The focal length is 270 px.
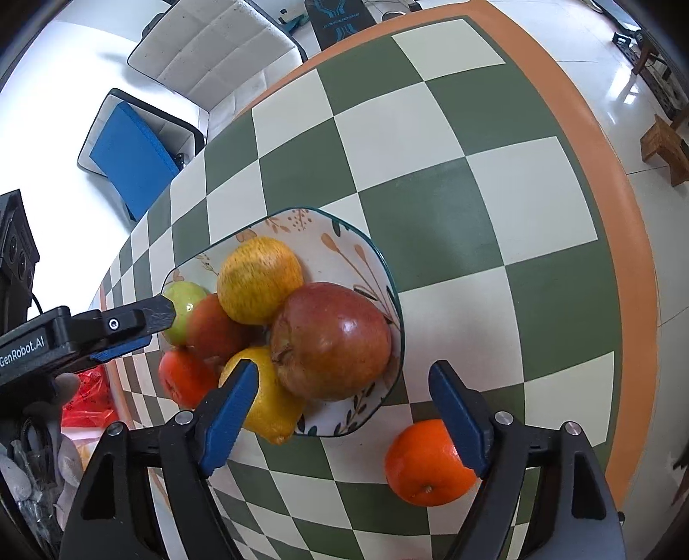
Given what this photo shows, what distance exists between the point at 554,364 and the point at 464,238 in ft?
0.331

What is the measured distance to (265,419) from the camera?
0.137m

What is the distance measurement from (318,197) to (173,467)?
0.184 m

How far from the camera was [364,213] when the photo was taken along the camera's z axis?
17.3 centimetres

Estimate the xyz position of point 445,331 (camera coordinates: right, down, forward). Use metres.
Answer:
(0.064, 0.024, 0.154)

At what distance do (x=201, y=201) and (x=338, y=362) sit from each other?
24.0cm

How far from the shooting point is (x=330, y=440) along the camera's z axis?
0.192m

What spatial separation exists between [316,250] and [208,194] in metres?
0.163

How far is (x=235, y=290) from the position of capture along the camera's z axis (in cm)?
14.5

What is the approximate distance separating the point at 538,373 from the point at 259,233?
0.697 feet

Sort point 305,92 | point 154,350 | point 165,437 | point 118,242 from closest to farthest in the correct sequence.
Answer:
1. point 165,437
2. point 305,92
3. point 154,350
4. point 118,242

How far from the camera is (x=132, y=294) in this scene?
34.7cm

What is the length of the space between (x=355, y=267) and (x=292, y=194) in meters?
0.086

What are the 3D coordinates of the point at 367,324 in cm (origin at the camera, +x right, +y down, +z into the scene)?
(1.2, 1.5, 12.3)

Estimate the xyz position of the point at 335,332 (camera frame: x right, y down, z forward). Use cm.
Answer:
(-0.3, 1.8, 11.7)

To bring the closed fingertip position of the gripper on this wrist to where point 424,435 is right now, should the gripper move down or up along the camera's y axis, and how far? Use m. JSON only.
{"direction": "down", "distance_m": 0.044}

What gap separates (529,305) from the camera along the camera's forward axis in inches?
5.16

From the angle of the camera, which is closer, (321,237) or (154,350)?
(321,237)

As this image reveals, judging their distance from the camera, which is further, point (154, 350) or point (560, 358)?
point (154, 350)

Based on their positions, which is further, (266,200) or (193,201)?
(193,201)

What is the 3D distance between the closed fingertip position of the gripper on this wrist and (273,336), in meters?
0.041

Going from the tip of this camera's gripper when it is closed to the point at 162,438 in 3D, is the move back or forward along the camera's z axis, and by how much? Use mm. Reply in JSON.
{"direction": "back", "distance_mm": 71}

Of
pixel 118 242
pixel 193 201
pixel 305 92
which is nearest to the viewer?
pixel 305 92

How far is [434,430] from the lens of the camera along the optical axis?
131 mm

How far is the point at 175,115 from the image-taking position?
2.256ft

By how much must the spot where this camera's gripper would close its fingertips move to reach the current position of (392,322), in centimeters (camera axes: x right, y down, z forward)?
(2.6, -2.0, 1.3)

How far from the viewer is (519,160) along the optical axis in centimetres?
12.6
